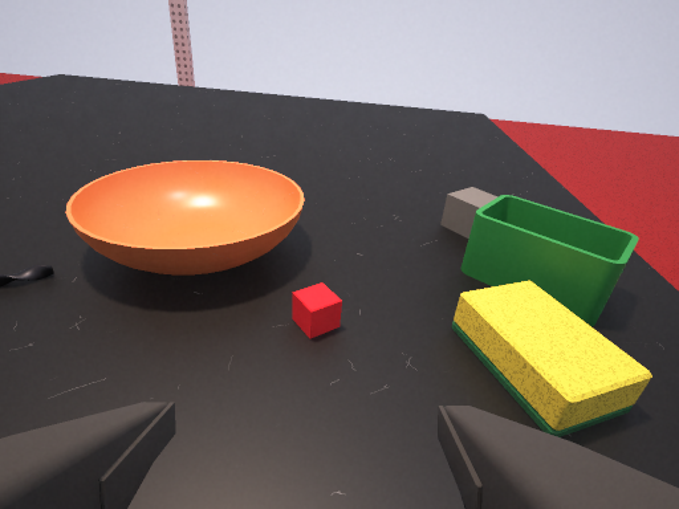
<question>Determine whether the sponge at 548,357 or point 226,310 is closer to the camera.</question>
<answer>the sponge at 548,357</answer>
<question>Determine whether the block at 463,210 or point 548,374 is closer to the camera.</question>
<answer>point 548,374</answer>
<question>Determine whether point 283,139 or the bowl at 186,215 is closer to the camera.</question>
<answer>the bowl at 186,215</answer>
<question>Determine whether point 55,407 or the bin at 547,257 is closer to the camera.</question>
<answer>point 55,407</answer>
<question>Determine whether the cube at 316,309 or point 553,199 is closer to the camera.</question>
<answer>the cube at 316,309</answer>
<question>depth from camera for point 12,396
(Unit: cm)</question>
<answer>21.4 cm</answer>
